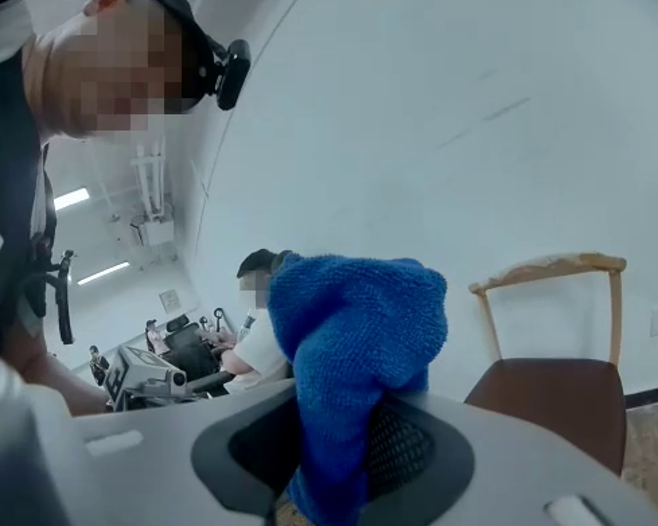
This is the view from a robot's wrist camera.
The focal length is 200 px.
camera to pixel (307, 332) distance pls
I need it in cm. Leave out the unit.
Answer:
8.0
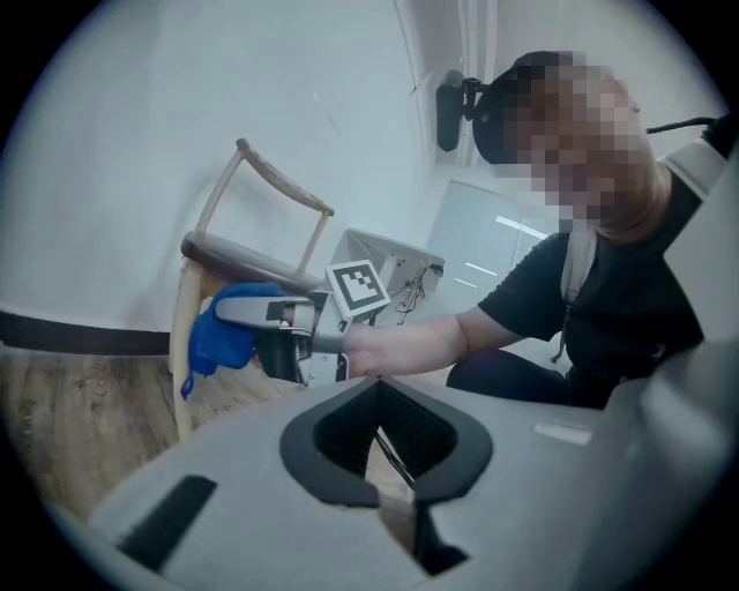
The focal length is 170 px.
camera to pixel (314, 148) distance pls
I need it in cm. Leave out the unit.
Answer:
59.0
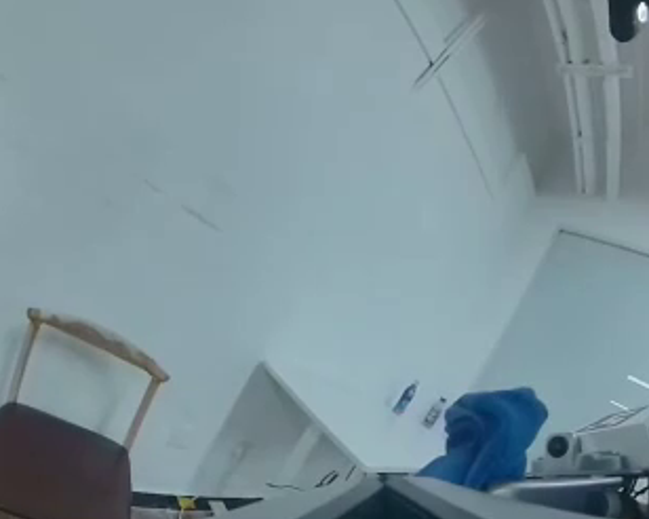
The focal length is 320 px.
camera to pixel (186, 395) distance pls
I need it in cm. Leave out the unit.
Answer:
102.2
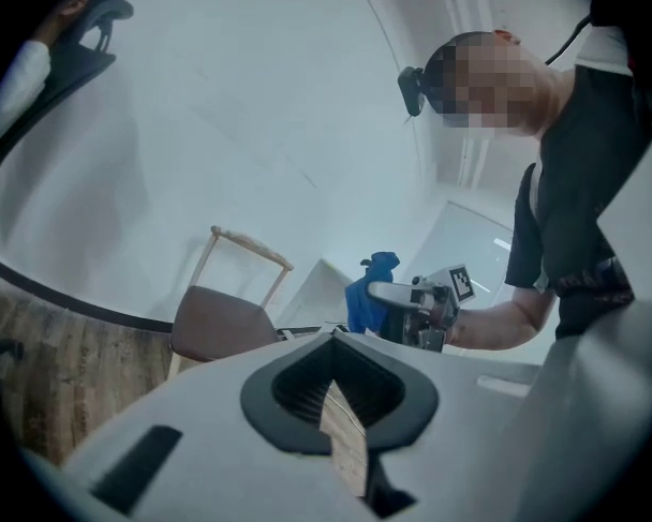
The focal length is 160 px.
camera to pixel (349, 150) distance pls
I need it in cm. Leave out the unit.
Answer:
83.5
